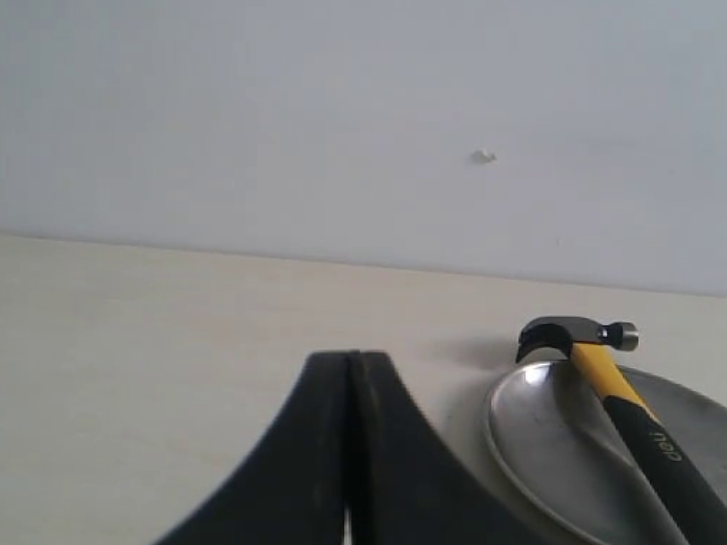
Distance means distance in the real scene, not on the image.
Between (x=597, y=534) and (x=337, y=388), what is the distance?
1.189 feet

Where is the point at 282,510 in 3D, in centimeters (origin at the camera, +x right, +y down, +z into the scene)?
(-0.8, 2.4, 7.3)

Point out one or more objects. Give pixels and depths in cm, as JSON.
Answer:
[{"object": "hammer", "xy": [644, 435], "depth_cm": 41.9}]

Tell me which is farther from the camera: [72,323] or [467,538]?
[72,323]

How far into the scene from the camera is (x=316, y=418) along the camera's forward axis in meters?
0.09

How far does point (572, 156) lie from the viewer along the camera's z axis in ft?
2.22

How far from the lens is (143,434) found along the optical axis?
451 mm

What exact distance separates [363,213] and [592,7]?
28.1 centimetres

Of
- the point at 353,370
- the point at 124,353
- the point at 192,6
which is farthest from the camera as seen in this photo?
the point at 192,6

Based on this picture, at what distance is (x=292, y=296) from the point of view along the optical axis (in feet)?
2.10

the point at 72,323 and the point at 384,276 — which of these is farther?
the point at 384,276

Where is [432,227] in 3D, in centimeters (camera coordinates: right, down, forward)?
(6.9, -4.5, 70.8)

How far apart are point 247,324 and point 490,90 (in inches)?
12.11

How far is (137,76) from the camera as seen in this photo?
0.63 metres

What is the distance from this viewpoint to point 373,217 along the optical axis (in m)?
0.70

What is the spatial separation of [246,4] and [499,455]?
16.76 inches

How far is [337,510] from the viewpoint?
0.247ft

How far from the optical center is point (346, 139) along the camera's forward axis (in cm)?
66.4
